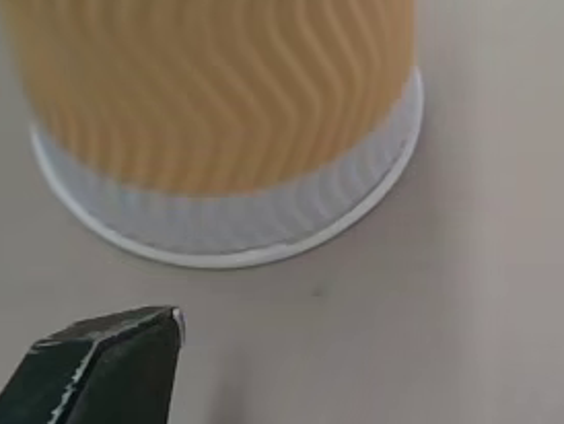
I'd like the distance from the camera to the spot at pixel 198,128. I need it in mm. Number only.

125

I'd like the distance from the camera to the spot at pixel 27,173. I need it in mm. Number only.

149

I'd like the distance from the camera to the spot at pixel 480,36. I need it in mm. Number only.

166

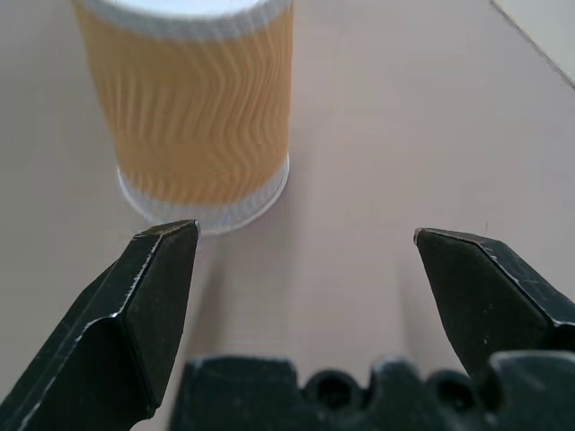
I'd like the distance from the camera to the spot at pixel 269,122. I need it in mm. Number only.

114

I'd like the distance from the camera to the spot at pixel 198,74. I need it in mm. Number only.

86

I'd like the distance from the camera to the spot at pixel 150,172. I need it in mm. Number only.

117

